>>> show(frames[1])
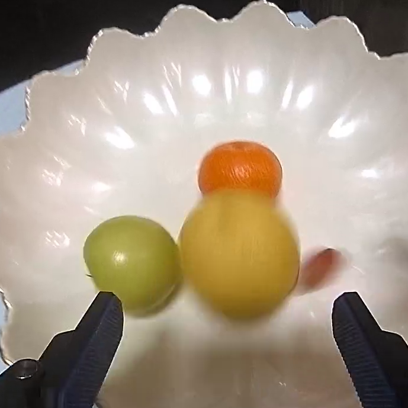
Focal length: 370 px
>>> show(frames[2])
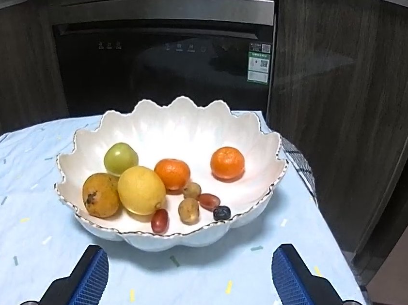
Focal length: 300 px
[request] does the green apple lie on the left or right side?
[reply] left
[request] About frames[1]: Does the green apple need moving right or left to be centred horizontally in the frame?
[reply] right
